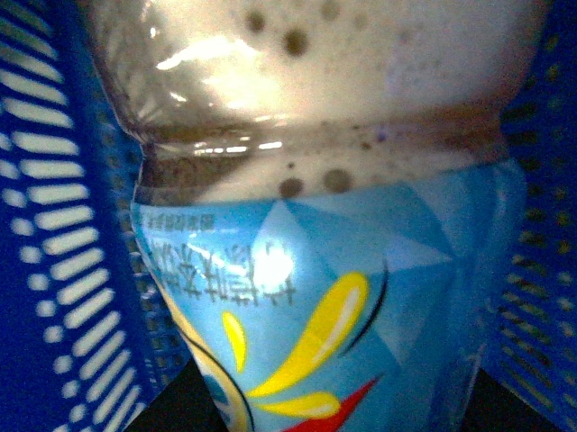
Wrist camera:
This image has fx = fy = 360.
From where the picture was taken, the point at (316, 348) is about 2.5 inches away.
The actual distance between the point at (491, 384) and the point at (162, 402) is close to 2.6 inches.
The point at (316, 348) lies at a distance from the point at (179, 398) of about 1.2 inches.
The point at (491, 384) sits 2.9 inches from the camera.
